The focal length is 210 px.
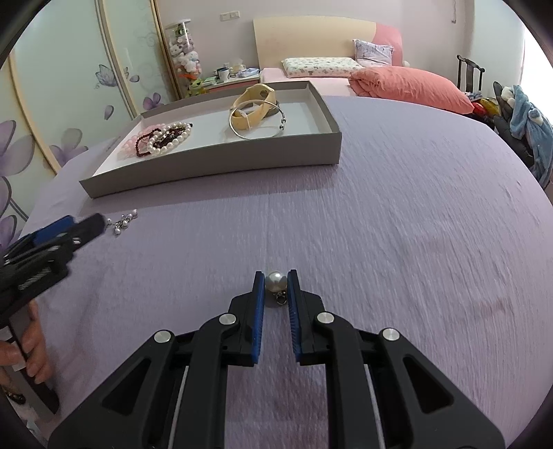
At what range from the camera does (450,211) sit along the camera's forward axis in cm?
14.8

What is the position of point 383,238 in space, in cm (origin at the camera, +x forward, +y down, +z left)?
(14.2, 1.0, -7.8)

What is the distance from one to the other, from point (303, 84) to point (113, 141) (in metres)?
0.335

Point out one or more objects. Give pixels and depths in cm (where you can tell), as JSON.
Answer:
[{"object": "silver bangle", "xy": [259, 133]}, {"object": "purple cloth", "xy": [414, 207], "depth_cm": 15.7}, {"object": "flowered wardrobe", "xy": [69, 103]}, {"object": "yellow band", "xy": [255, 103]}, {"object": "grey shallow tray", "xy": [214, 162], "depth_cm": 18.9}, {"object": "single large pearl earring", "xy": [275, 282], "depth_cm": 11.9}]

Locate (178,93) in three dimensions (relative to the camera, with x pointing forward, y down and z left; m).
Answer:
(1.750, -1.365, 1.015)

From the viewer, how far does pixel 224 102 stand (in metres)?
0.318

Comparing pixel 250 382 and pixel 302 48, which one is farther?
pixel 302 48

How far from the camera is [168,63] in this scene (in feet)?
4.733

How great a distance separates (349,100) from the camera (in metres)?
0.310

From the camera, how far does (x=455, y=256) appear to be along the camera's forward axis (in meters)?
0.123

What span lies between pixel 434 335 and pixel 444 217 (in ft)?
0.346

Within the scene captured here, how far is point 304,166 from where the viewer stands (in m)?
0.199

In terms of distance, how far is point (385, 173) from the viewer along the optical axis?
7.27 inches

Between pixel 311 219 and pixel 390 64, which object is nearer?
pixel 311 219

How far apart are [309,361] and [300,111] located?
0.308 metres

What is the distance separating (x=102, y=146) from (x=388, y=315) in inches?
22.52

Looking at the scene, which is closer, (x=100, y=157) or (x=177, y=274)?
(x=177, y=274)

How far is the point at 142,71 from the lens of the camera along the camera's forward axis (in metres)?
1.106
